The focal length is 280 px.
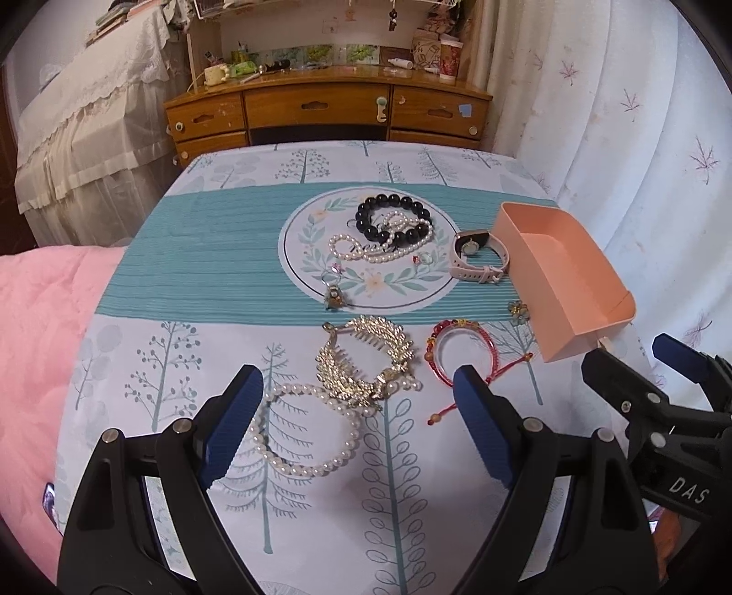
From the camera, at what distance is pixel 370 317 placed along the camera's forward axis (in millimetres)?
222

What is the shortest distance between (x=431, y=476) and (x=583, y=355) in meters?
0.193

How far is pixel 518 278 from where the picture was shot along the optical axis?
0.839ft

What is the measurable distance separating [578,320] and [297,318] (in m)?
0.288

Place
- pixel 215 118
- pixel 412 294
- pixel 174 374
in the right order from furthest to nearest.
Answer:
pixel 215 118 → pixel 412 294 → pixel 174 374

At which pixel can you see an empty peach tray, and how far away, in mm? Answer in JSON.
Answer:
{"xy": [577, 293], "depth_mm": 255}

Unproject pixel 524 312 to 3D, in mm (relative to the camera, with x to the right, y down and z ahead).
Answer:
(158, 23, 233)

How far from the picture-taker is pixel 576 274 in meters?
0.276

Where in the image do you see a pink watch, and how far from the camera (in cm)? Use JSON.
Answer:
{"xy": [478, 254], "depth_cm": 28.9}

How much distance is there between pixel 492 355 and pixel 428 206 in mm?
209

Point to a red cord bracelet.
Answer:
(458,350)

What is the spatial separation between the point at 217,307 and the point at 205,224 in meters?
0.142

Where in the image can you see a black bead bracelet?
(396, 222)

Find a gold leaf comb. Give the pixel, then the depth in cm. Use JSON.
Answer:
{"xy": [366, 362], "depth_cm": 20.9}

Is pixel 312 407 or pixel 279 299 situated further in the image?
pixel 279 299

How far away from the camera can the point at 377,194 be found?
0.354m

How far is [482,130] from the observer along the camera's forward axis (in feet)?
2.656

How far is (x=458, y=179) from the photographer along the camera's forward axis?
39.7 centimetres

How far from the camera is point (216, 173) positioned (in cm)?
40.2

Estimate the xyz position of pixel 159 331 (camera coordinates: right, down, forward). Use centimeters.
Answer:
(-18.8, 4.1, 21.6)

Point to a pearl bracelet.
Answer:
(308, 428)

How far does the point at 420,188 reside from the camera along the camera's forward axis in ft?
1.210

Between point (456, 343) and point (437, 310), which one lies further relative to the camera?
point (437, 310)
